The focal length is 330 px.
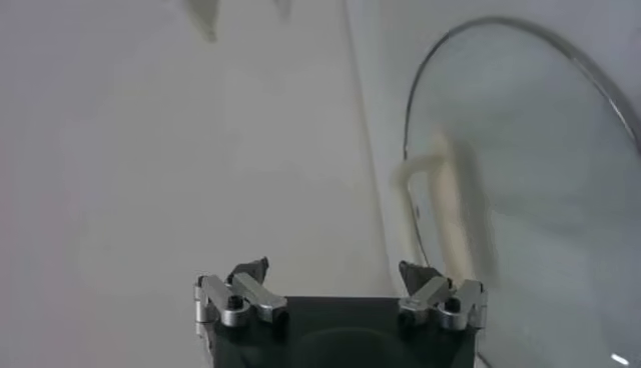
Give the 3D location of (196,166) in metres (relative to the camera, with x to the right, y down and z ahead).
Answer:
(-0.202, -0.031, 0.529)

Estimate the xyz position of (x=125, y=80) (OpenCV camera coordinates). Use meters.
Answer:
(-0.297, -0.159, 0.493)

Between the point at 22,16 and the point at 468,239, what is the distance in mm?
636

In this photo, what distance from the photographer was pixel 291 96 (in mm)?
526

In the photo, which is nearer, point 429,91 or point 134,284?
point 429,91

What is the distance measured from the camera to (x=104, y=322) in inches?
21.84

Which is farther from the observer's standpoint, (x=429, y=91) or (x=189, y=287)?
(x=189, y=287)

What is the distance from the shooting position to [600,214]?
16.6cm

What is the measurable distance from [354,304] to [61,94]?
55.1 centimetres

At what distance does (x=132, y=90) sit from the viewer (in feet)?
1.631

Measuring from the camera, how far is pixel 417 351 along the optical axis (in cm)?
12.6

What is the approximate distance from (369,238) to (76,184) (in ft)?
1.579

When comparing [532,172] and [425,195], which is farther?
[425,195]

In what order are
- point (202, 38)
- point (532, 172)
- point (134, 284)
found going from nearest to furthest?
point (532, 172) < point (202, 38) < point (134, 284)

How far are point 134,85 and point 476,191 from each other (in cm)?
49.6

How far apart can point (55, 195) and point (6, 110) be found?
5.37 inches

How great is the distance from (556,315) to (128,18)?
0.608m

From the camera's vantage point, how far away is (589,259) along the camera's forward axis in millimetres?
178

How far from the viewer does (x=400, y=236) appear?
49.1cm

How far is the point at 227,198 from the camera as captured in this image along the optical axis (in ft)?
1.786

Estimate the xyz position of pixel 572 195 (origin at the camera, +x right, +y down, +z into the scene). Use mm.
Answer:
(137, 5, 179)

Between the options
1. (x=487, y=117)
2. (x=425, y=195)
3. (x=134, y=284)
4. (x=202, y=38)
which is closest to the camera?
(x=487, y=117)

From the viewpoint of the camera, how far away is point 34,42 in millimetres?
468
